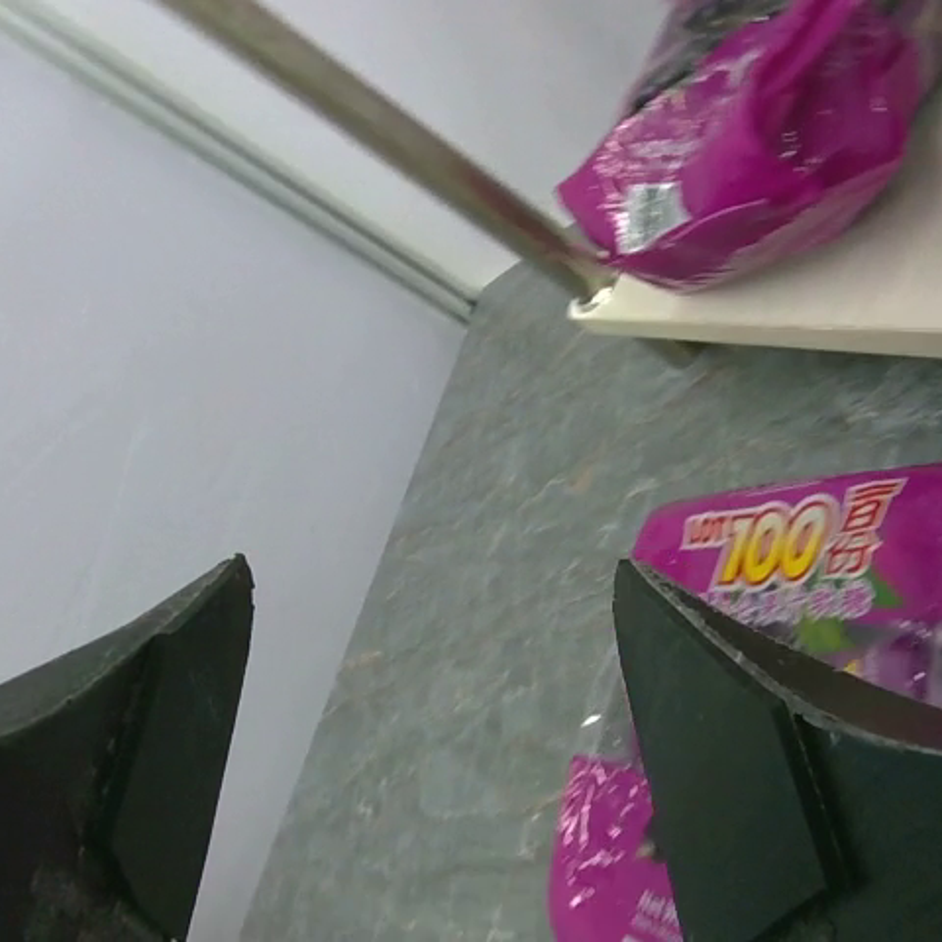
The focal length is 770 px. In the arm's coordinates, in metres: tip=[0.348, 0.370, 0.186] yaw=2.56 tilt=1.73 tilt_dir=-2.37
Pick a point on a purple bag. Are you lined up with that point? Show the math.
Purple bag: at (764, 132)
Spot straight below the gripper: (933, 852)
Gap right in the picture ≈ 0.102 m, ignoring height (the point only appears left of the landing spot because of the viewpoint)
Gap up in the picture ≈ 0.097 m
Picture right, in the arm's axes = (cos(yaw), sin(yaw)) = (cos(2.56), sin(2.56)) = (-0.836, 0.549)
Picture up, in the arm's axes = (-sin(yaw), cos(yaw)) = (-0.549, -0.836)
Move = gap right × picture right + gap up × picture up = 0.102 × (-0.836, 0.549) + 0.097 × (-0.549, -0.836) = (-0.139, -0.025) m
Target = tip + move = (0.348, 0.370) + (-0.139, -0.025) = (0.209, 0.345) m
Distance to move = √((-0.139)² + (-0.025)²) = 0.141 m
Lined up (within 0.02 m)? 0.141 ≥ 0.02, so no
